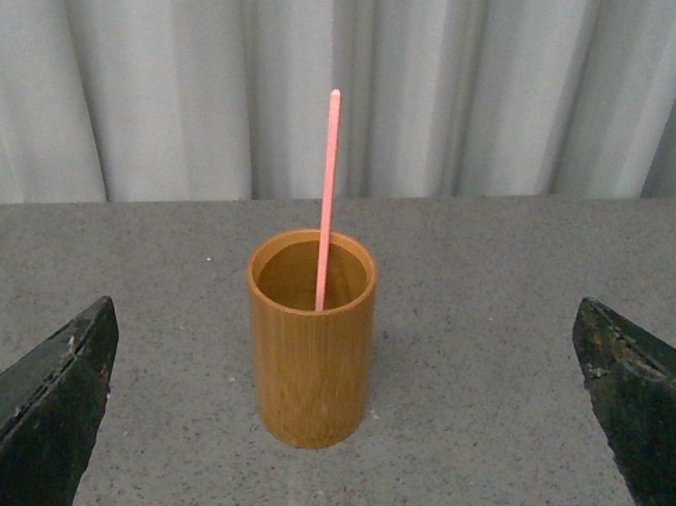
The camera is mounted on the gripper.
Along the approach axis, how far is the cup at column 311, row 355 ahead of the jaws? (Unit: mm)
157
